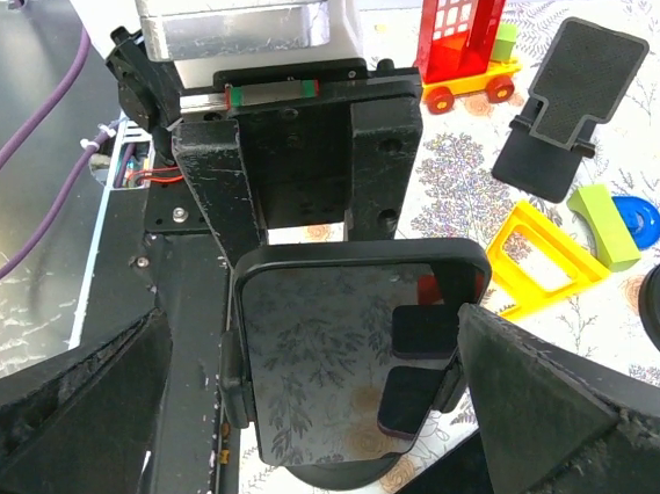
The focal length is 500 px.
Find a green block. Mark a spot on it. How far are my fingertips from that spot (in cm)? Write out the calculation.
Where the fingertips would meet: pixel (314, 316), depth ≈ 14.9 cm
Green block: pixel (589, 202), depth ≈ 42.9 cm
Forward = object depth - fingertip depth = 42.9 - 14.9 = 28.0 cm
Right of the fingertips ≈ 23.6 cm
Down from the fingertips ≈ -6.4 cm
Distance = sqrt(forward^2 + right^2 + down^2) = sqrt(28.0^2 + 23.6^2 + (-6.4)^2) = 37.2 cm
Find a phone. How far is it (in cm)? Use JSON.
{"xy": [347, 333], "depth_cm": 14.9}
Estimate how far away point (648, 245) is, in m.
0.426
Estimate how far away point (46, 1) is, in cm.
63.0
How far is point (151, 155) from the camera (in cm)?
50.5
